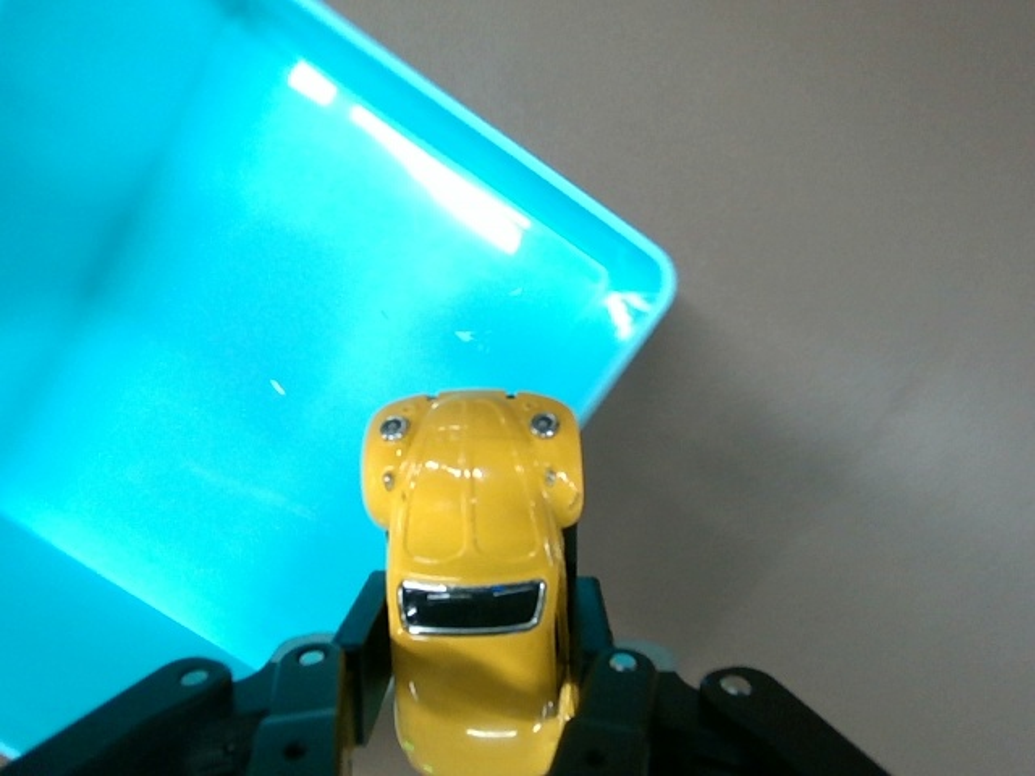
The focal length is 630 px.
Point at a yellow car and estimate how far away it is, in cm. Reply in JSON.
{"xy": [473, 472], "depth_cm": 12.9}
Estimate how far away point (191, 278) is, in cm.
31.9
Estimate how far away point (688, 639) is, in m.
0.350
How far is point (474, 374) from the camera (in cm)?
32.4
